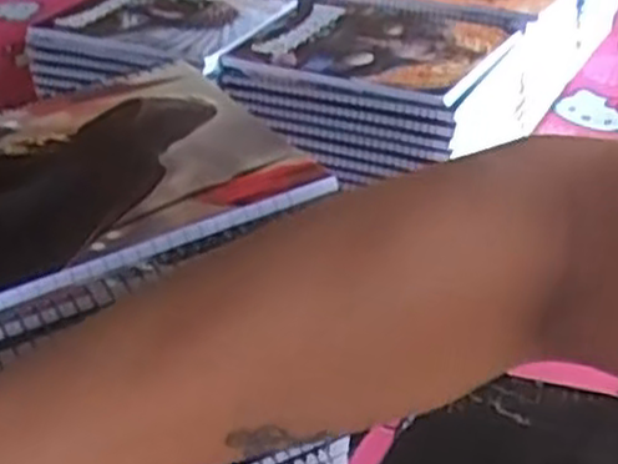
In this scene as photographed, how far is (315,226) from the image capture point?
11.28 inches

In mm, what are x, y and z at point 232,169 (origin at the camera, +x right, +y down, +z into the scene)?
(-31, -26, 382)

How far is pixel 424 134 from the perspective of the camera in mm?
711

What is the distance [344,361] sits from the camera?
272 mm

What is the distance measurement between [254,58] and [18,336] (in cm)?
50.3

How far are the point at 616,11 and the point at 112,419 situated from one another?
1.000 meters

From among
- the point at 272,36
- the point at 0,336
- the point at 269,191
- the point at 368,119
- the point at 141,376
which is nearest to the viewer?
the point at 141,376

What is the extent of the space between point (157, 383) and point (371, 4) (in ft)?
2.168

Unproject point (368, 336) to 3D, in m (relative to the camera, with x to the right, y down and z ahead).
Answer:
(0.017, 0.030, 0.270)

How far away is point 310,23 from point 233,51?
88 mm

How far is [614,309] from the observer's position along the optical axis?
267 mm

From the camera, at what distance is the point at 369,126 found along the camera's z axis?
0.726 metres

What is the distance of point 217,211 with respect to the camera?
1.162 feet

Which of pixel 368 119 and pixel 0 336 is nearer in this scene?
pixel 0 336

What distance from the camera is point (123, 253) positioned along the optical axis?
0.338m

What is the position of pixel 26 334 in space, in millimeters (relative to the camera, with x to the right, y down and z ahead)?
(-97, 35, 319)

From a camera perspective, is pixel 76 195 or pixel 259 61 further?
pixel 259 61

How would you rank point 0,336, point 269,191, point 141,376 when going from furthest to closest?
point 269,191
point 0,336
point 141,376

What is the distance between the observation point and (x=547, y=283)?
0.893 ft

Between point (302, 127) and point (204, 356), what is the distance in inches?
19.93

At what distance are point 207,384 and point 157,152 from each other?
159 millimetres

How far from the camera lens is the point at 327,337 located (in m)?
0.267

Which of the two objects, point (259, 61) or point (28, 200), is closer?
point (28, 200)
